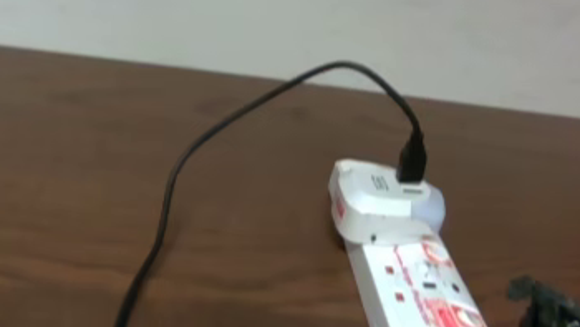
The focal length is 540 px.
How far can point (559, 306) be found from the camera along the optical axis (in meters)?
0.091

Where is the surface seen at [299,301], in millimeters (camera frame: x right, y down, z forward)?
(5, 82, 327)

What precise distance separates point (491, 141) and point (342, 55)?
0.179 m

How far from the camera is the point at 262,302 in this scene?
12.60 inches

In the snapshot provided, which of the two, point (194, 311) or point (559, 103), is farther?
point (559, 103)

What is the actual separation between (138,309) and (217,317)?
1.78 inches

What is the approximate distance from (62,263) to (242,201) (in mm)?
136

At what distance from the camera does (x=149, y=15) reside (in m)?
0.556

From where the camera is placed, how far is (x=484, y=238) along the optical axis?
42.2 centimetres

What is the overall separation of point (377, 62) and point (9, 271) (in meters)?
0.441

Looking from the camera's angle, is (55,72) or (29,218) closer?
(29,218)

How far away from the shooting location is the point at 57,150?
414 mm

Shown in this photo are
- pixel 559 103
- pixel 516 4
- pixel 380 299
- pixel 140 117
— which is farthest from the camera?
pixel 559 103

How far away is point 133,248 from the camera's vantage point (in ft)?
1.113

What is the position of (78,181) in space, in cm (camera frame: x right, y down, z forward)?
(-15.7, 1.3, 38.6)

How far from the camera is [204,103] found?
0.524 metres

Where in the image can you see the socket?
(418, 296)

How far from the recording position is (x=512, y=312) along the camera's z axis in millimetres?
358
